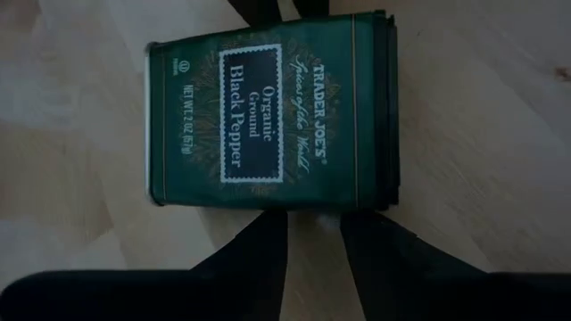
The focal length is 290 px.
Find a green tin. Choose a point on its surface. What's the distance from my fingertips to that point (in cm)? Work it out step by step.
Where the fingertips would meet: at (316, 211), depth ~ 10.9 cm
Green tin: at (272, 126), depth ~ 8.1 cm
Forward = object depth - fingertip depth = 8.1 - 10.9 = -2.8 cm
Right of the fingertips ~ -1.5 cm
Down from the fingertips ~ -2.8 cm
Straight-line distance = sqrt(forward**2 + right**2 + down**2) = sqrt((-2.8)**2 + (-1.5)**2 + (-2.8)**2) = 4.2 cm
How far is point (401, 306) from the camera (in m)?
0.062
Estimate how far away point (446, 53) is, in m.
0.108
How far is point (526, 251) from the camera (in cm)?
8.9
